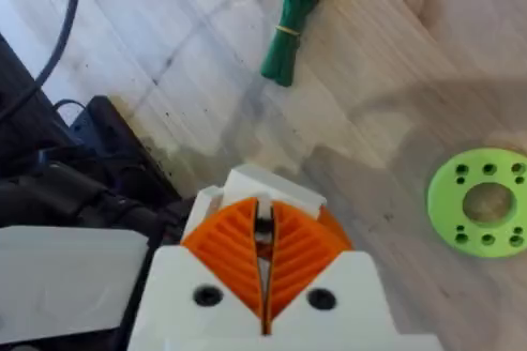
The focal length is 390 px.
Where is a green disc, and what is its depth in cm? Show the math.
Position in the image: (490, 240)
Edges: (492, 148), (492, 257)
Apparent span = 257 - 148 = 109 px
Actual span ≈ 8.9 cm
Depth = focal length * actual span / apparent span = 390 * 8.9 / 109 = 31.8 cm
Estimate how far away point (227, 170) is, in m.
0.412
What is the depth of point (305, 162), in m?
0.379
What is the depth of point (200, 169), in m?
0.424
